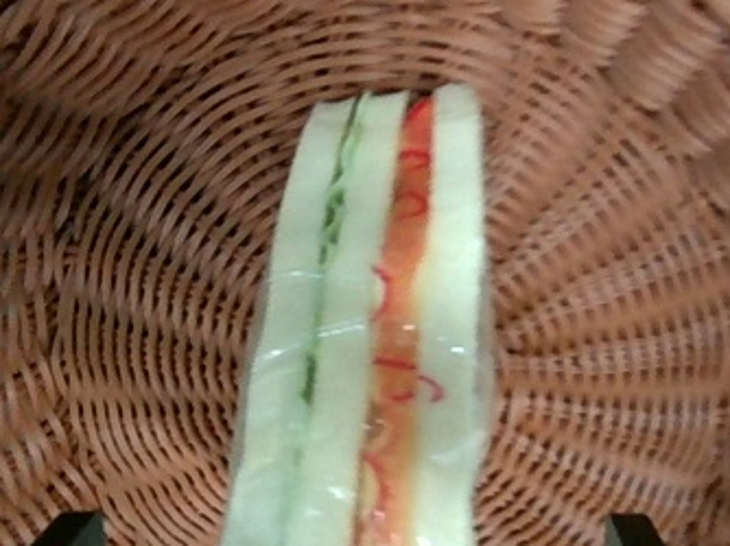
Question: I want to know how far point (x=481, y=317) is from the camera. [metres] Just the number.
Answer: 0.205

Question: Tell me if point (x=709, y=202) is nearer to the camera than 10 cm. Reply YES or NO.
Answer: NO

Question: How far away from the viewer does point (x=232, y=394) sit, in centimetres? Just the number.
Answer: 27.2

